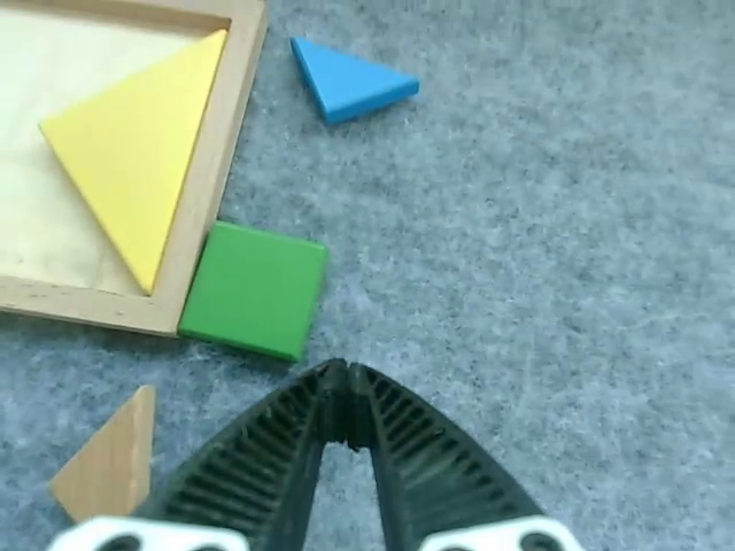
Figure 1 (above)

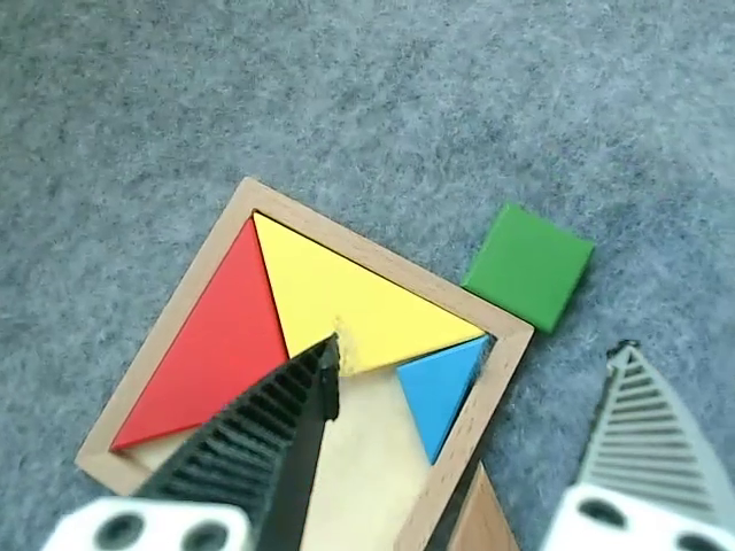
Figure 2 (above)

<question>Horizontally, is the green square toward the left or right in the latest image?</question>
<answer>right</answer>
